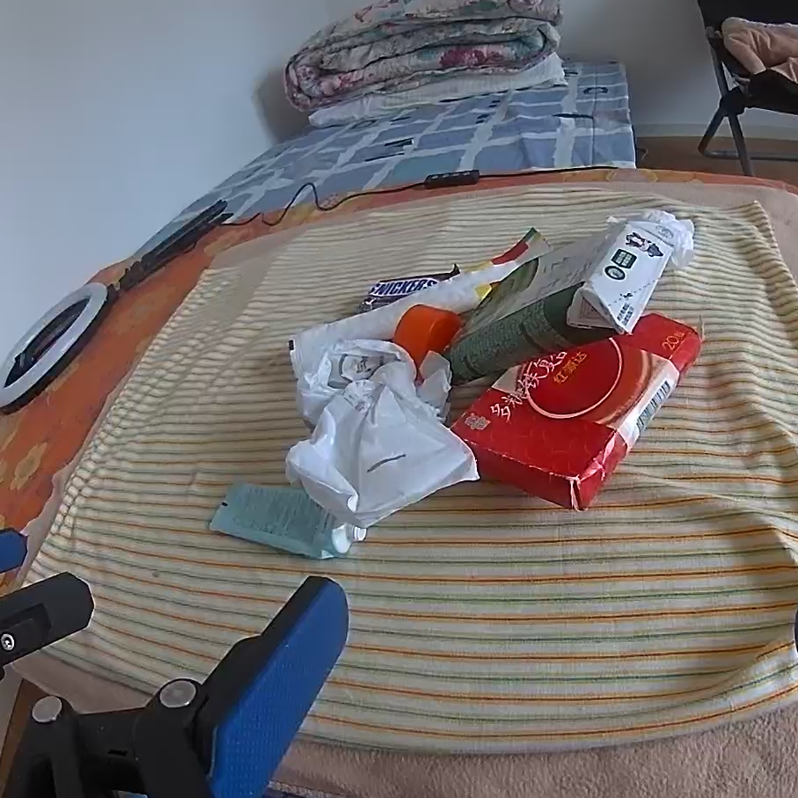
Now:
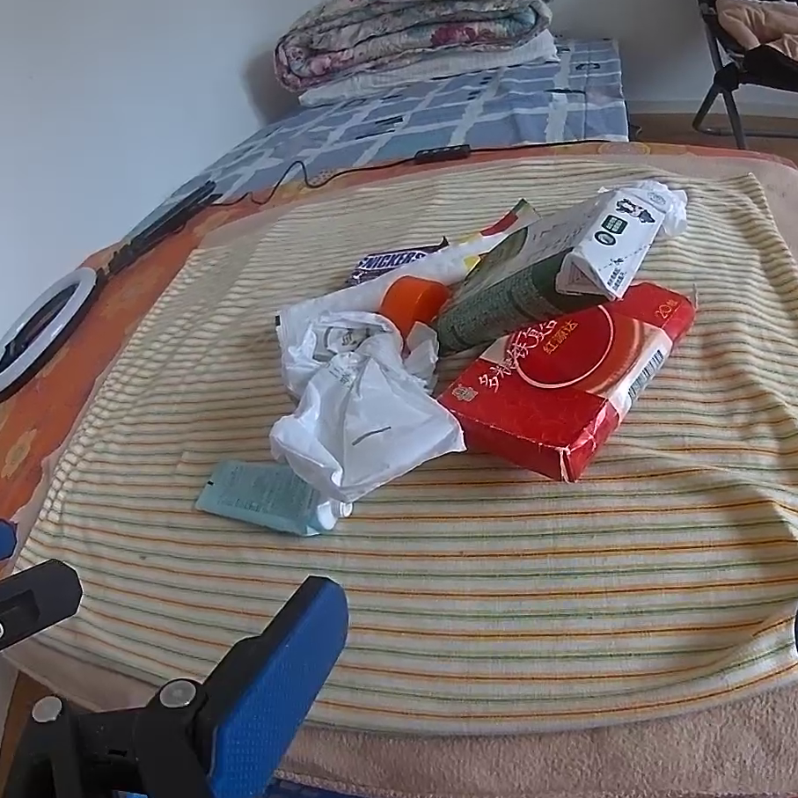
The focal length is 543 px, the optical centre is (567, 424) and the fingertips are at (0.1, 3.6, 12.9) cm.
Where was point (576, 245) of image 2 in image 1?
[586, 279]
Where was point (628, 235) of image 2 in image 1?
[637, 269]
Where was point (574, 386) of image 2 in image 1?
[583, 417]
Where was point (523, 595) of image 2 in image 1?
[534, 618]
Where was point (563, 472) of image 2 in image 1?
[573, 501]
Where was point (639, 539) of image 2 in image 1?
[646, 566]
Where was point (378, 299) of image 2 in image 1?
[391, 327]
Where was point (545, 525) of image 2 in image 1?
[555, 552]
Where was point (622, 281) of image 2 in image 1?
[631, 315]
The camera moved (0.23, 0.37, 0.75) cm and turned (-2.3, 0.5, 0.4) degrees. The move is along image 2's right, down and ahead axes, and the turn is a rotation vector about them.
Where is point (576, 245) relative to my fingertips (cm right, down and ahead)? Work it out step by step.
Match in image 1: (586, 279)
Lens distortion: too large to triangulate
Estimated depth ≈ 21.8 cm
Right of the camera ≈ 0.4 cm
Down from the camera ≈ -7.5 cm
From the fingertips = (right, down, depth) − fingertips = (0.4, -7.5, 21.8) − (0.1, 3.6, 12.9) = (0.3, -11.1, 8.9) cm
Is that point where the fingertips would close? no
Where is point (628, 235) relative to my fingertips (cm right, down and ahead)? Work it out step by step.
Match in image 1: (637, 269)
Lens distortion: too large to triangulate
Estimated depth ≈ 23.1 cm
Right of the camera ≈ 2.7 cm
Down from the camera ≈ -8.4 cm
From the fingertips = (right, down, depth) − fingertips = (2.7, -8.4, 23.1) − (0.1, 3.6, 12.9) = (2.6, -12.0, 10.2) cm
Is that point where the fingertips would close? no
